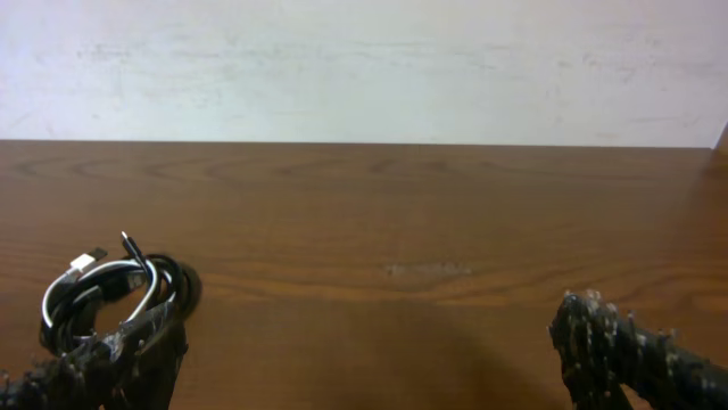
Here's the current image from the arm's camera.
distant one of the spot at (353, 370), the spot at (156, 370)	The spot at (353, 370)
distant one of the spot at (420, 214), the spot at (32, 62)	The spot at (32, 62)
distant one of the spot at (396, 50), the spot at (593, 237)	The spot at (396, 50)
3D dist the spot at (353, 370) to the spot at (156, 370)	8.2 inches
the spot at (661, 378) z distance from camera	2.4 inches
point-to-point distance the spot at (396, 50)–the spot at (593, 237)	14.0 inches
dist the spot at (661, 378) to the spot at (32, 62)	31.1 inches
